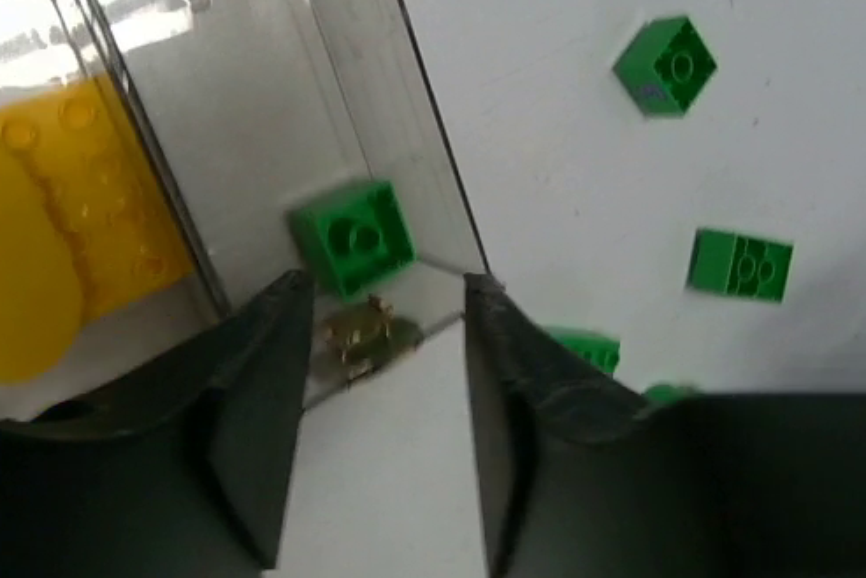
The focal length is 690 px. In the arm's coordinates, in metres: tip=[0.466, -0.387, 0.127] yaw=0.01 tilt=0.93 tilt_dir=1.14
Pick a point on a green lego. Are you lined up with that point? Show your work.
Green lego: at (353, 236)
Where the gripper would land if lowered straight down: (248, 239)
Error right in the picture ≈ 0.028 m
Error up in the picture ≈ 0.002 m
Picture right, in the arm's axes = (cos(yaw), sin(yaw)) = (cos(0.01), sin(0.01)) = (1.000, 0.010)
Picture up, in the arm's axes = (-sin(yaw), cos(yaw)) = (-0.010, 1.000)
Move = error right × picture right + error up × picture up = 0.028 × (1.000, 0.010) + 0.002 × (-0.010, 1.000) = (0.028, 0.002) m
New position = tip + move = (0.466, -0.387) + (0.028, 0.002) = (0.494, -0.385) m
Distance to move = √(0.028² + 0.002²) = 0.028 m
Lined up (within 0.02 m)? 0.028 ≥ 0.02, so no
